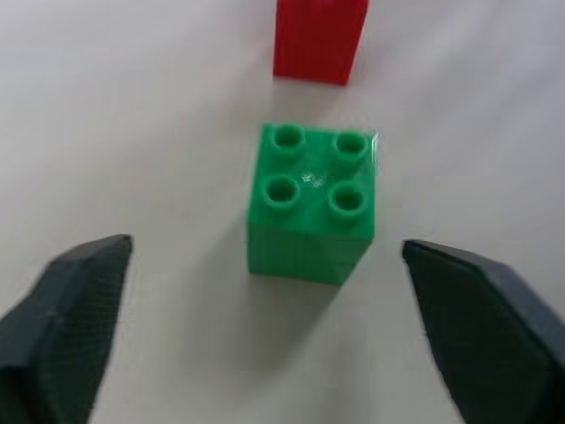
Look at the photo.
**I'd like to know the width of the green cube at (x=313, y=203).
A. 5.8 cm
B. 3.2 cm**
B.

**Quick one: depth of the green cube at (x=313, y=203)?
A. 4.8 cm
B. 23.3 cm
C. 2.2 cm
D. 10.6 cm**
D.

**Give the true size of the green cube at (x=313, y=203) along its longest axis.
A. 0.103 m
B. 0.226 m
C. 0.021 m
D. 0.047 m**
D.

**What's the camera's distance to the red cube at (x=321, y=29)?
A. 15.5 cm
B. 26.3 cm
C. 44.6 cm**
A.

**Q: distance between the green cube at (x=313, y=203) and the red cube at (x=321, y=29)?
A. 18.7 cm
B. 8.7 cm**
B.

